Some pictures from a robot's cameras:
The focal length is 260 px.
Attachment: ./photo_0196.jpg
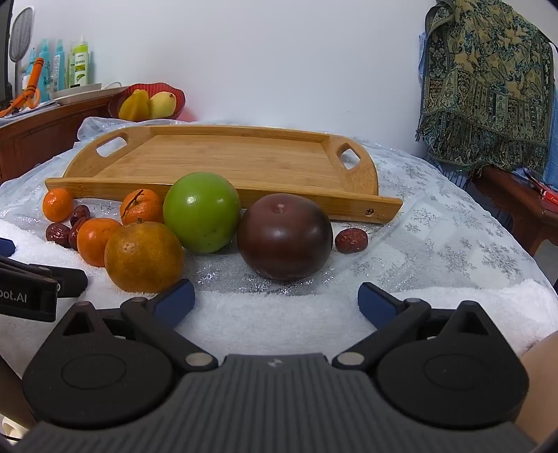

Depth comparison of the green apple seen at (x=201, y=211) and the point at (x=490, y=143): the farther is the point at (x=490, y=143).
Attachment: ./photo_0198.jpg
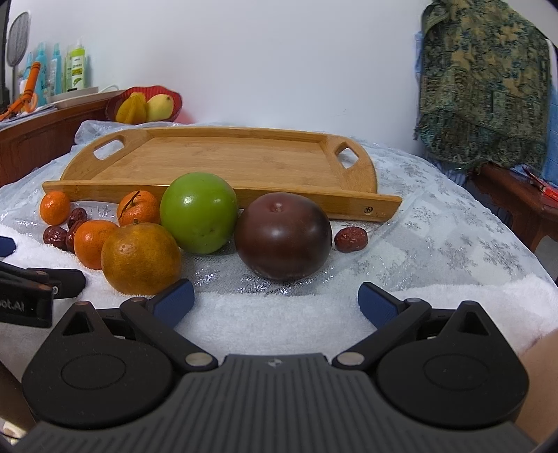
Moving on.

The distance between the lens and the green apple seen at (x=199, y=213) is 6.3 inches.
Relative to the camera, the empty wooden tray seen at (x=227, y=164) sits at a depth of 12.2 inches.
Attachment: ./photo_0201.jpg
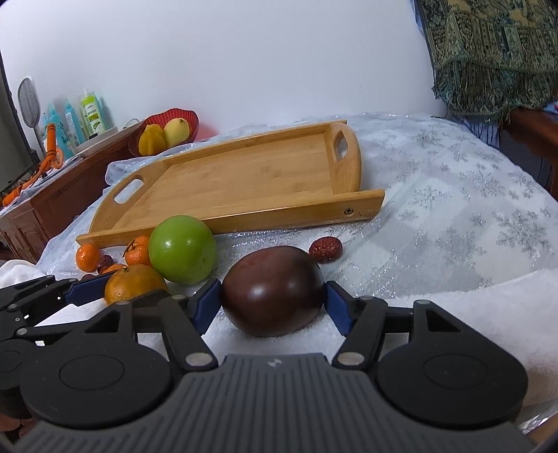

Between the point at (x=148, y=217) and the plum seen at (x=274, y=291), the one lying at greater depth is the point at (x=148, y=217).
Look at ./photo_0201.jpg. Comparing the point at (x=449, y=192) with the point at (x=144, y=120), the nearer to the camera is the point at (x=449, y=192).
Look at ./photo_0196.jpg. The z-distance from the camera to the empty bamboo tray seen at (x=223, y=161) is 12.6 inches.
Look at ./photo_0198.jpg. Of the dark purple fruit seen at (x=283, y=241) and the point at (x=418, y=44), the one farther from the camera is the point at (x=418, y=44).
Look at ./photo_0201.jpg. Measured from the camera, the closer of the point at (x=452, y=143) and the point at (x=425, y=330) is the point at (x=425, y=330).
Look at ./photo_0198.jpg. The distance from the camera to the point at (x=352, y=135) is 29.1 inches.
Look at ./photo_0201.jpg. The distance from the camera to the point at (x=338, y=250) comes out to 7.4 inches.
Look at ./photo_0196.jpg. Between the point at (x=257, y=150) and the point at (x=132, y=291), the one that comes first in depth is the point at (x=132, y=291).
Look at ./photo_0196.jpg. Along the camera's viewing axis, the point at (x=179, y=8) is 22.0 inches out.
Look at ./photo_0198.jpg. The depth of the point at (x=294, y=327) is 5.0 inches.
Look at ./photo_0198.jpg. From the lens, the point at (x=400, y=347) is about 2.3 inches away.
